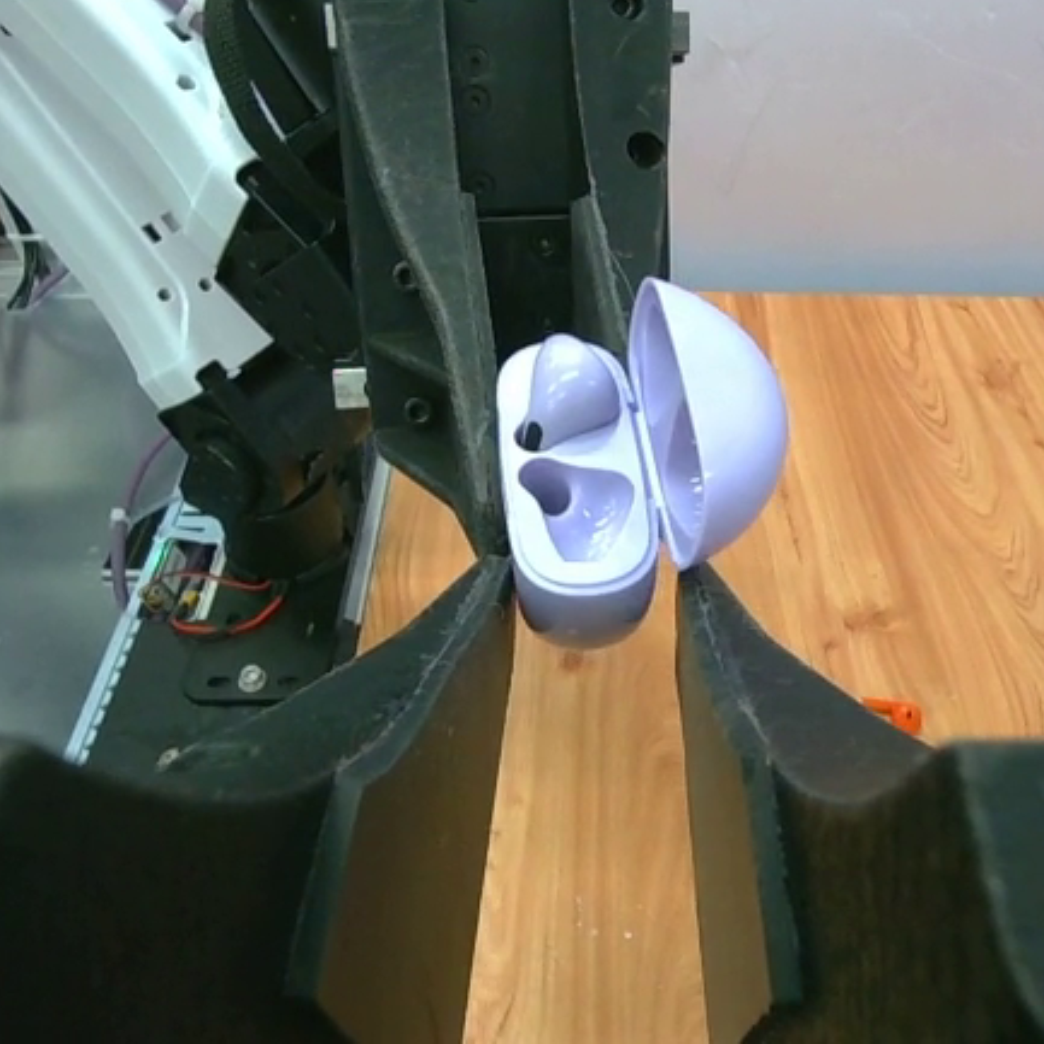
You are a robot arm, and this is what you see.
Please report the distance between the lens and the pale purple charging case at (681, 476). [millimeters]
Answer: 127 millimeters.
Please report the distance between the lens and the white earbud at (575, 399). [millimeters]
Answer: 135 millimeters.
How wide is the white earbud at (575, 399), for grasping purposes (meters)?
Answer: 0.013 meters.
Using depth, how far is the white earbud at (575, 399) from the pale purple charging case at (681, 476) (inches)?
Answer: 0.8 inches.
